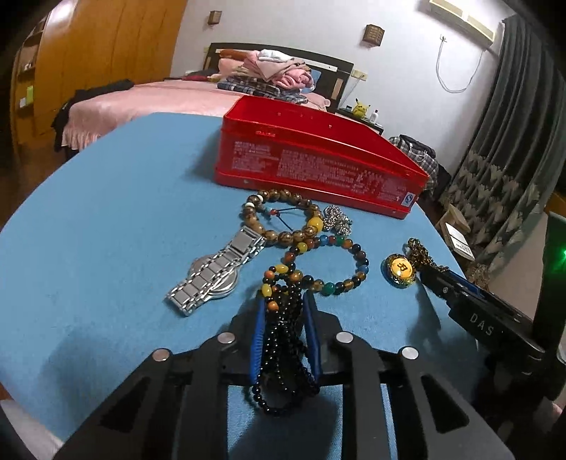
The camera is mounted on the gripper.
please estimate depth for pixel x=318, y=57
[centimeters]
around 171.8 cm
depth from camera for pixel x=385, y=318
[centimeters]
around 13.9 cm
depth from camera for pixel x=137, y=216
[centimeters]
around 14.9 cm
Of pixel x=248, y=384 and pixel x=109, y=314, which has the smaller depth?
pixel x=248, y=384
